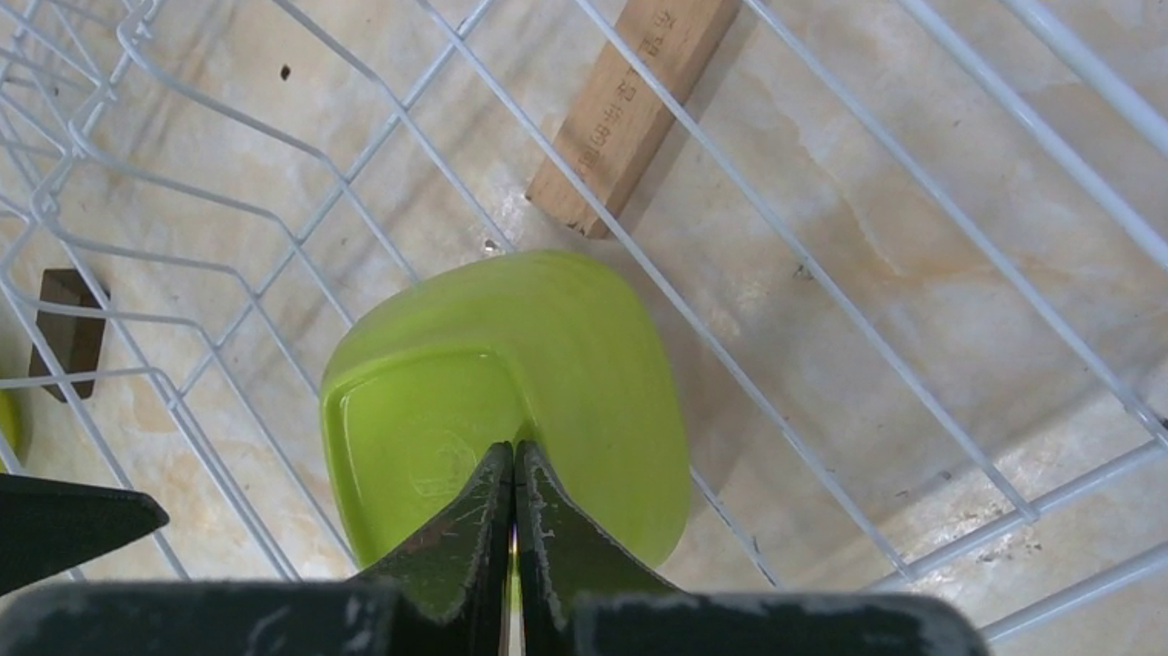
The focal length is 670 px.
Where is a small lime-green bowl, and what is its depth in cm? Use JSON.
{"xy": [507, 354], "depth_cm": 14.6}
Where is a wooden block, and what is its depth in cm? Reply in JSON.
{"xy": [675, 20], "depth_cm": 17.6}
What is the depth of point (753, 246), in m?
0.191
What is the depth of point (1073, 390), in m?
0.163
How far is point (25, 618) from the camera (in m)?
0.033
